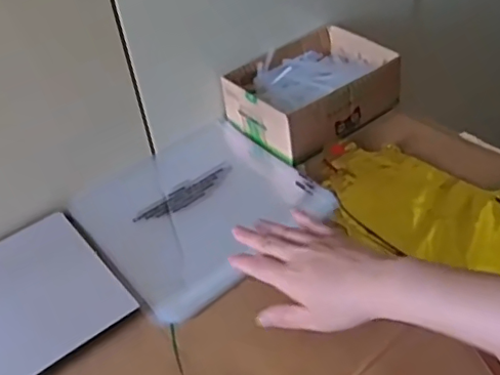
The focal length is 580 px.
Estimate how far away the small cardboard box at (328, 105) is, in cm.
70.9
